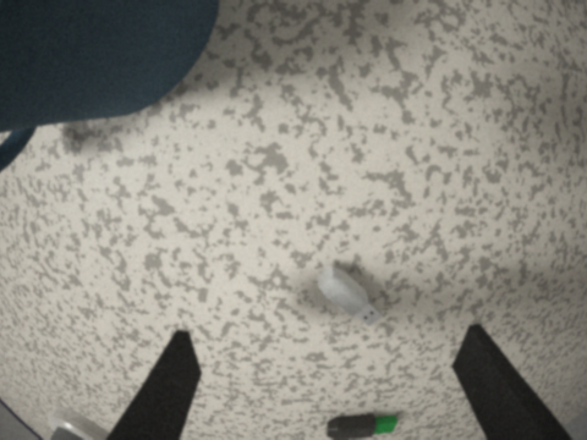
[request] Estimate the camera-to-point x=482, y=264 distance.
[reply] 12.0 centimetres
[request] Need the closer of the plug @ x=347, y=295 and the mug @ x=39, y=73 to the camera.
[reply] The mug
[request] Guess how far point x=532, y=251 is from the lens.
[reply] 11.7 centimetres
